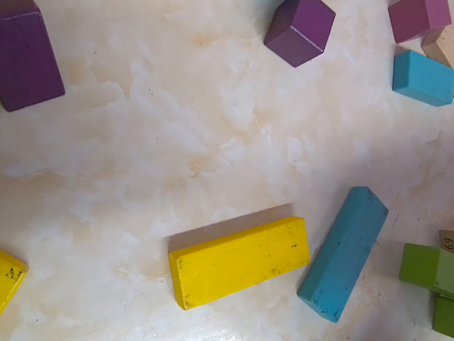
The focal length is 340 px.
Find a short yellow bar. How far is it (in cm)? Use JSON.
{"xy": [226, 265], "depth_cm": 19.8}
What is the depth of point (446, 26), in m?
0.296
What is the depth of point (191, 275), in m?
0.189
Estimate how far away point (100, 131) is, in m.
0.184
